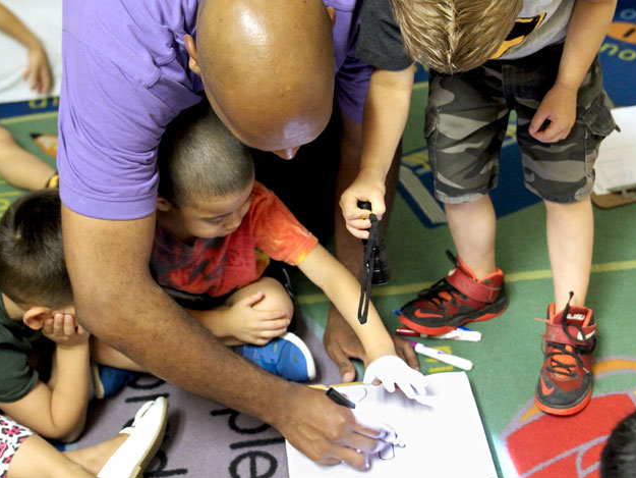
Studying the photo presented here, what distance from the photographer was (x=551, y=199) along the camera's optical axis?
1.20 meters

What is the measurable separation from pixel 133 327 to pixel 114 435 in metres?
0.30

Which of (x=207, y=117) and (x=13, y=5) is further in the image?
(x=13, y=5)

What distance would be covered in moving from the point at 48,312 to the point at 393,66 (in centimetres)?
66

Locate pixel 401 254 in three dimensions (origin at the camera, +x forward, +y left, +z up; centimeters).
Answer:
(147, -17, -3)

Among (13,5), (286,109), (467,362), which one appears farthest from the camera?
(13,5)

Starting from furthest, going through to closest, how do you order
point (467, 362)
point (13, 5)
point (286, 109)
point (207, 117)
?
point (13, 5)
point (467, 362)
point (207, 117)
point (286, 109)

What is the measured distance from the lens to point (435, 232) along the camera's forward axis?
1.50 m

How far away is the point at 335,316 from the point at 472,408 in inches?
11.7

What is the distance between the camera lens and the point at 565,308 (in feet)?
4.03

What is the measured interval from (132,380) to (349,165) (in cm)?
54

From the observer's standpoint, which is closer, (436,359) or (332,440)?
(332,440)

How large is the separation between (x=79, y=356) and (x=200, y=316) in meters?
0.21

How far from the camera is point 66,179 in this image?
0.95 meters

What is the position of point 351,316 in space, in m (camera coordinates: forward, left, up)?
(1.20, -0.06, -0.13)

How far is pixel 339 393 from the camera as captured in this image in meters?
1.12

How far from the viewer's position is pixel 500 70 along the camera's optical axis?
3.65 feet

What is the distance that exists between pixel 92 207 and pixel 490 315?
2.47 ft

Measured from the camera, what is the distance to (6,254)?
1109 mm

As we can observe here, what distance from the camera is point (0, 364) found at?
1153 millimetres

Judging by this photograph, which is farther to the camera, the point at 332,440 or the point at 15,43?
the point at 15,43

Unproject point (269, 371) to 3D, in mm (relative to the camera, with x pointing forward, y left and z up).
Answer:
(1231, 83, -224)

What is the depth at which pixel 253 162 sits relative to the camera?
118 cm
